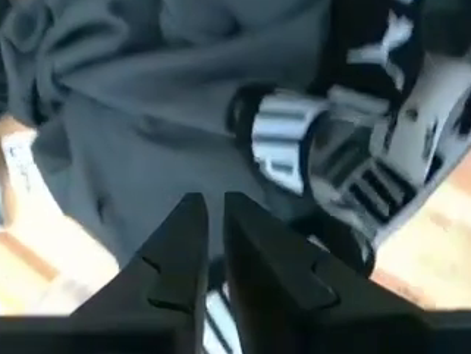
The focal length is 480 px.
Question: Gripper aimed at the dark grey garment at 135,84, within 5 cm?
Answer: Yes.

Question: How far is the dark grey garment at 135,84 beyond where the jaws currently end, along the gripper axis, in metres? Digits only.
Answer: 0.09

